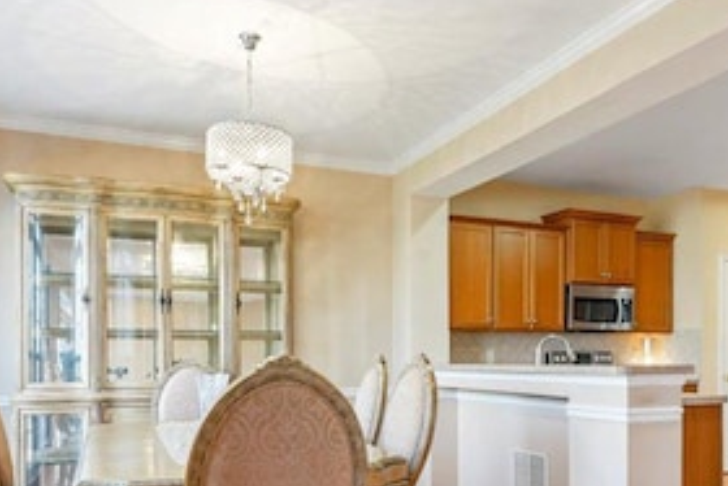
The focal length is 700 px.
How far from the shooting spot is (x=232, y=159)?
336 cm

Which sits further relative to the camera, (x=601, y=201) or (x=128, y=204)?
(x=601, y=201)

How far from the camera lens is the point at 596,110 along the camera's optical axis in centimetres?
351

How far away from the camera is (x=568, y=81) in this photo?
3564 mm

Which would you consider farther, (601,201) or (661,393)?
(601,201)

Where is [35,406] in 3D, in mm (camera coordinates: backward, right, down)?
(-4412, -1994, 1036)

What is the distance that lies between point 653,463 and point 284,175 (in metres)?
2.21

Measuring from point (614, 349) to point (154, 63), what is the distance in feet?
15.6

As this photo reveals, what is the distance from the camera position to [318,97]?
14.1 ft

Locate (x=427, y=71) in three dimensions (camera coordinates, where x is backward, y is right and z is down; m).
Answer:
(-3.88, 0.36, -0.87)

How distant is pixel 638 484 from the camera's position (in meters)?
2.96

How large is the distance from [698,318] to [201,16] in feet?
16.6

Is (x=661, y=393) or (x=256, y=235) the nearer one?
(x=661, y=393)

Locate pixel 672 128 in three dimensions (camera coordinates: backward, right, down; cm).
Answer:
(-472, 210, -75)

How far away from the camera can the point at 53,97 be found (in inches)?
178

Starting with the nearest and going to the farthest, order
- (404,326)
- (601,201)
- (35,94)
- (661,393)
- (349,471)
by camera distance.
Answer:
(349,471), (661,393), (35,94), (404,326), (601,201)

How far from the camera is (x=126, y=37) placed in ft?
11.9

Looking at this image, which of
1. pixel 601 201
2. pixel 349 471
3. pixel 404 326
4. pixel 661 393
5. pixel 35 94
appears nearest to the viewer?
pixel 349 471

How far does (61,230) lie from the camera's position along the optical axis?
4.75 meters

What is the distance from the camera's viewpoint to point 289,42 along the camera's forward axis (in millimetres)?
3608

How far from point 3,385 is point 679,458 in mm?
4120

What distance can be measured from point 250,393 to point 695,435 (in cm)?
276

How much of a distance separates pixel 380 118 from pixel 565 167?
6.33 feet
